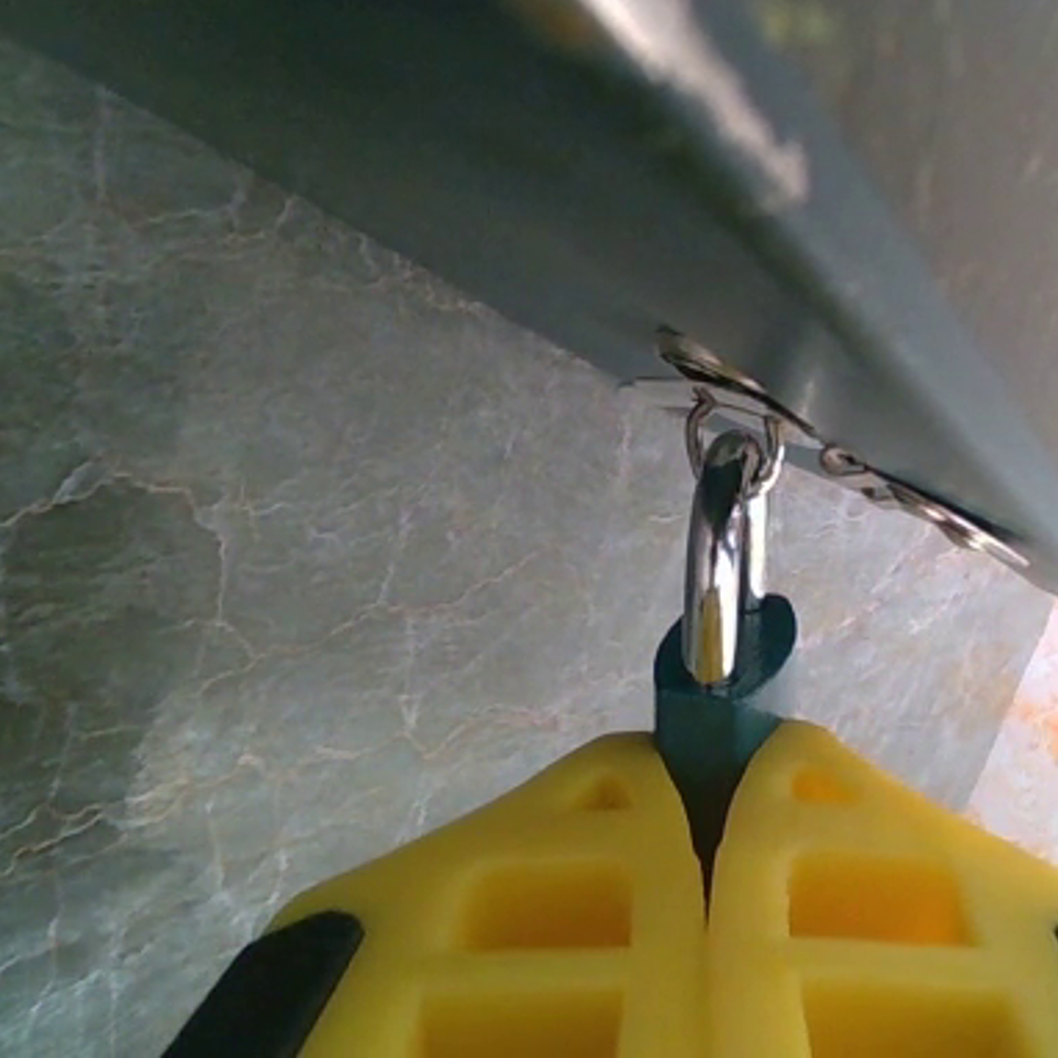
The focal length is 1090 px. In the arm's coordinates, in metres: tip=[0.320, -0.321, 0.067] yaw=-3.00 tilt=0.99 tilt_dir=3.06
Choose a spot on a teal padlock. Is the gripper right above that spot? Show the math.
Teal padlock: pixel (727, 699)
Where the gripper would land: (296, 558)
Gap right in the image ≈ 0.001 m
Gap up in the image ≈ 0.014 m (as if seen from straight overhead; perspective puts the point's pixel below the landing spot)
Image right, in the arm's axes = (cos(yaw), sin(yaw)) = (cos(-3.00), sin(-3.00)) = (-0.990, -0.141)
Image up, in the arm's axes = (-sin(yaw), cos(yaw)) = (0.141, -0.990)
Move = gap right × image right + gap up × image up = 0.001 × (-0.990, -0.141) + 0.014 × (0.141, -0.990) = (0.001, -0.014) m
Goal = tip + move = (0.320, -0.321) + (0.001, -0.014) = (0.321, -0.335) m
Length of the move = √(0.001² + (-0.014)²) = 0.014 m
Lined up (within 0.02 m)? 0.014 < 0.02, so yes
